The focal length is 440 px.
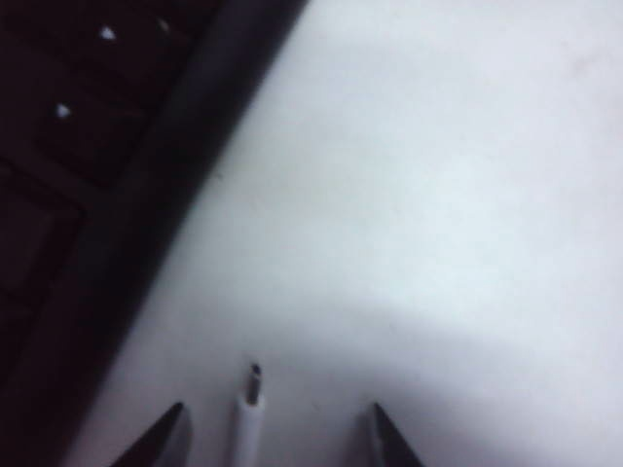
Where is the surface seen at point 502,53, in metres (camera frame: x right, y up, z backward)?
(0.042, 0.041, -0.102)

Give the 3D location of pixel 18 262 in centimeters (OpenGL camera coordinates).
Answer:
(-6.4, -0.6, -9.5)

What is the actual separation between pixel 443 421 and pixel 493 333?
2.3 cm

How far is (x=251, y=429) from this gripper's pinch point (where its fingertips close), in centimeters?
1.5

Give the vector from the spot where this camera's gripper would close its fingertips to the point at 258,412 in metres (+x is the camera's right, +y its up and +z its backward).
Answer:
(-0.005, -0.004, -0.010)

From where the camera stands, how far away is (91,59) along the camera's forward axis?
0.09 meters

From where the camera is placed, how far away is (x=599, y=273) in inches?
3.85

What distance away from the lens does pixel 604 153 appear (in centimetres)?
9.9

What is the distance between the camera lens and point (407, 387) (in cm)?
10.2

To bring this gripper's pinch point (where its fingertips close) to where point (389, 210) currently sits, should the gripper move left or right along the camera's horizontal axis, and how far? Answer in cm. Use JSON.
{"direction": "right", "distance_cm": 2.6}

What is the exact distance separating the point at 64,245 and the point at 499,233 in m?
0.10

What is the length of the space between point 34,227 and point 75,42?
40 mm

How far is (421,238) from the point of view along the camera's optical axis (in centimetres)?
10.2

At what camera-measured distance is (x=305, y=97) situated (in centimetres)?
10.7

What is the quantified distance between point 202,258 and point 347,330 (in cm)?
3.9

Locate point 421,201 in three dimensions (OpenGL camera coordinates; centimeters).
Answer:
(2.4, 0.8, -10.3)

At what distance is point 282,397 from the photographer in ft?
0.34

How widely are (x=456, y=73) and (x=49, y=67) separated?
0.09 meters

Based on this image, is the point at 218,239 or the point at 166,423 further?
the point at 218,239

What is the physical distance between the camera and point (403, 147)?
104 mm

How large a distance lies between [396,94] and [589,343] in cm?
7.1

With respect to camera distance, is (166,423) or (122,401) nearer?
(166,423)

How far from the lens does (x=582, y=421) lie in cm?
9.7
